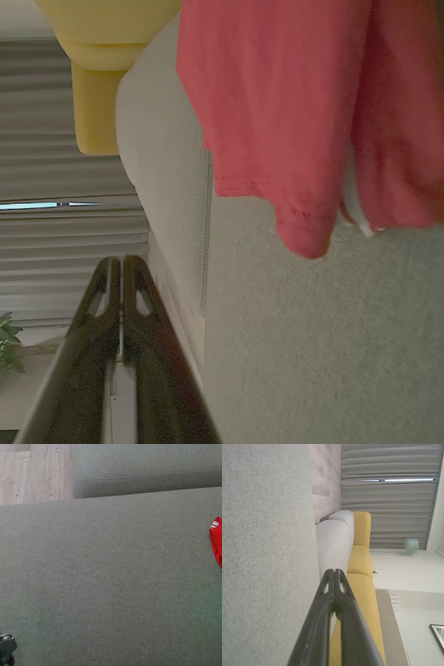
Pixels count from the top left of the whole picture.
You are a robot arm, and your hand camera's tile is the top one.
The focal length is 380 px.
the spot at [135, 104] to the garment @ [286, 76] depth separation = 1.004 m
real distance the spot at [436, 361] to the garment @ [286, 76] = 0.117 m
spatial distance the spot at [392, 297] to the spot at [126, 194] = 3.625 m
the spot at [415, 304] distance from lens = 0.160 m
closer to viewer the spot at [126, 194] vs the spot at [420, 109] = the spot at [420, 109]
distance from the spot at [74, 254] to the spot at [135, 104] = 2.907 m
